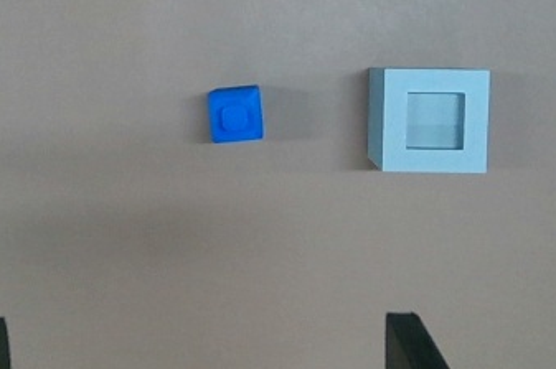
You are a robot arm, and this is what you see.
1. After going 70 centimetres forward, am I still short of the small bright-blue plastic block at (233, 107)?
no
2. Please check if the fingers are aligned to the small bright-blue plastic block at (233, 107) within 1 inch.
yes
